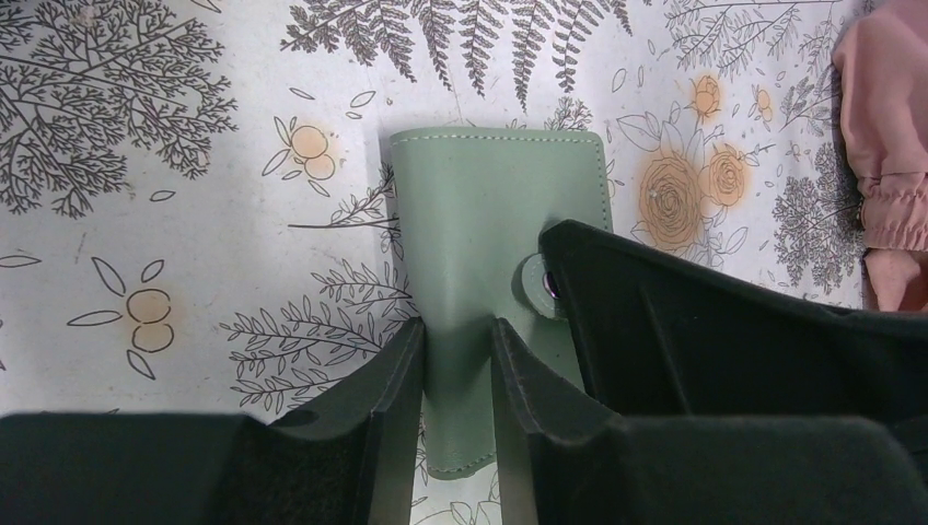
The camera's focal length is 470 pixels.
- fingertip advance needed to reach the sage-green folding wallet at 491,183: 0.03 meters.
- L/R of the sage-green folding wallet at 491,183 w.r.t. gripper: Right.
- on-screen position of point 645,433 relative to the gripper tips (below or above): Below.
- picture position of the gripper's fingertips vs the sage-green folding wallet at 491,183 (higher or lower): Lower.
